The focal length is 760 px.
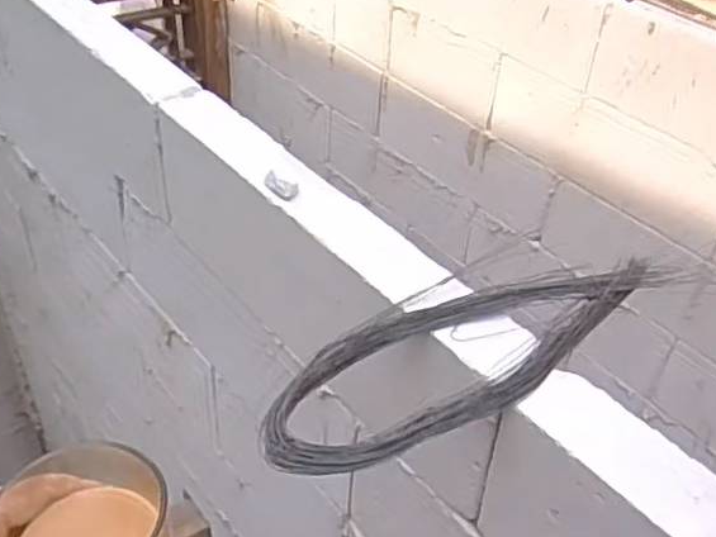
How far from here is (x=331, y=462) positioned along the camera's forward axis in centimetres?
56.1

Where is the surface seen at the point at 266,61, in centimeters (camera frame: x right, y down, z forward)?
(-28.9, -66.1, 244.9)

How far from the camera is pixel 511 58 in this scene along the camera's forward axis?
1646 mm

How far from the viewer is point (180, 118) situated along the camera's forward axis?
0.952m

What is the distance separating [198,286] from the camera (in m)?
1.120

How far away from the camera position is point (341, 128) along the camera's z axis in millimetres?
2271

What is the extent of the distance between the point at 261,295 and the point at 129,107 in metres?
0.324

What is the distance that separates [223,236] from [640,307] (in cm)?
101.0

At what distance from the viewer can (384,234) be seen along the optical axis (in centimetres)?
79.7

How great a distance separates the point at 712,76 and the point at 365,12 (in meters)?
0.988

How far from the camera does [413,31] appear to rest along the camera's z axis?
1.865 m

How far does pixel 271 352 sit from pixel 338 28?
1388mm

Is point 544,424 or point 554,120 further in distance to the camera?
point 554,120

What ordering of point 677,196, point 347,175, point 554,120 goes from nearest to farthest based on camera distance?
point 677,196, point 554,120, point 347,175

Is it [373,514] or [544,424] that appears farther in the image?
[373,514]

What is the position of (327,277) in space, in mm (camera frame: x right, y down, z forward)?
(-31, 10, 782)

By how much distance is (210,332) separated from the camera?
3.775 ft

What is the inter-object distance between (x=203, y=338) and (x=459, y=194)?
37.60 inches

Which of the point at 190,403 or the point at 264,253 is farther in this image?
the point at 190,403

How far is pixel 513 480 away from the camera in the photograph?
0.657m

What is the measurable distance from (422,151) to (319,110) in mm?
479

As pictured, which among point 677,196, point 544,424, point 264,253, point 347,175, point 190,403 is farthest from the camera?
point 347,175

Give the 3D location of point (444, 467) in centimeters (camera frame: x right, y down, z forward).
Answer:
(8.5, 19.7, 74.7)
